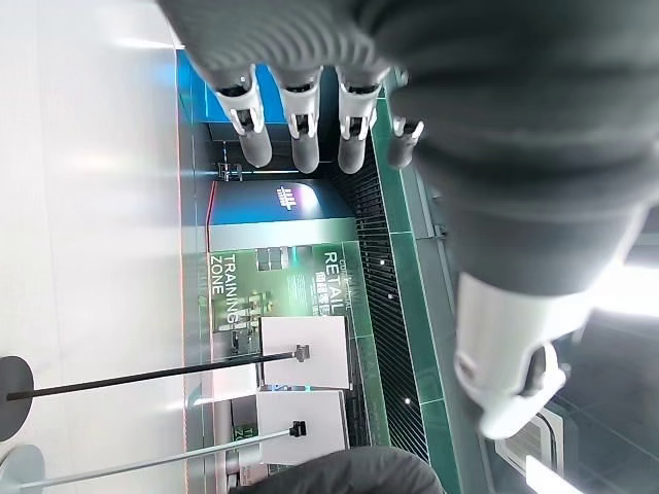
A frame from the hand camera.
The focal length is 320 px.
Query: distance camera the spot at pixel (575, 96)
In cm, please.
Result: 5.7 centimeters
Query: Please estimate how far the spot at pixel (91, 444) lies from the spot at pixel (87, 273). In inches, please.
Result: 31.0 inches
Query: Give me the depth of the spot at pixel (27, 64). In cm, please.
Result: 116.3 centimeters
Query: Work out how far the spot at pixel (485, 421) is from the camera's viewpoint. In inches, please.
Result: 5.3 inches
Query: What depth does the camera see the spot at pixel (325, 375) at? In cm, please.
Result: 122.1 centimeters
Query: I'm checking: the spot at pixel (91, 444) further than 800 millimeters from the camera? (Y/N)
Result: Y
